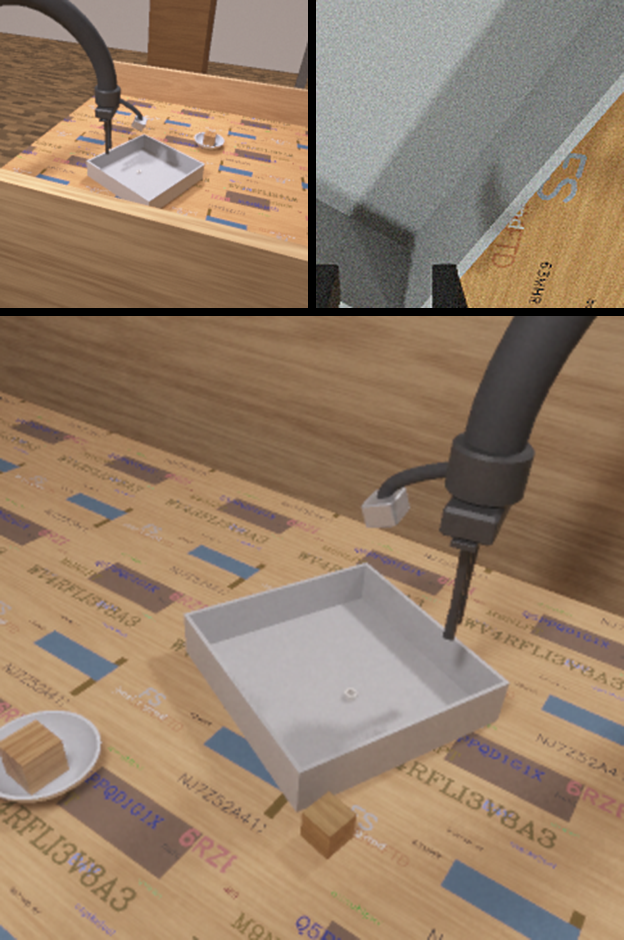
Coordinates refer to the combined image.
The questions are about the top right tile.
> How far off is the bin at (333, 41) from whoever took this picture in mm?
182 millimetres
> In terms of depth, which comes first from the camera: the spot at (510, 294) or the spot at (471, 189)?
the spot at (471, 189)
> Identify whichever of the spot at (595, 141) and the spot at (621, 305) lies farther from the camera.
the spot at (621, 305)
> Which has the larger distance to the camera, the spot at (478, 271) or the spot at (381, 7)?
the spot at (478, 271)
> Give an estimate of the distance between the spot at (478, 271) and the bin at (333, 41). Measure in mm.
135 millimetres
> depth of the spot at (489, 94)
Measure in mm.
198 millimetres
> The spot at (595, 141) is how far from the spot at (489, 94) in mm?
55 millimetres
> What is the direct line distance between the spot at (471, 189) and the spot at (510, 294) in mm?
81 millimetres
